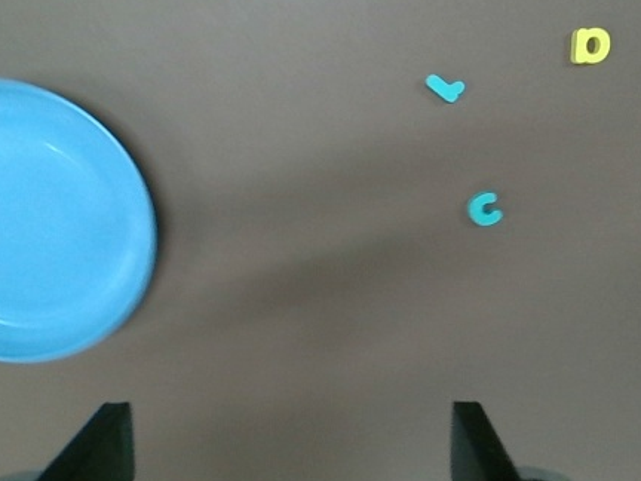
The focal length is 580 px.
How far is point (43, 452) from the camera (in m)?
0.451
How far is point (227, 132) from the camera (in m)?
0.408
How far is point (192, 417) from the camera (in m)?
0.452
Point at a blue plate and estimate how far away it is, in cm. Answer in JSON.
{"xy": [3, 230], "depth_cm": 40.7}
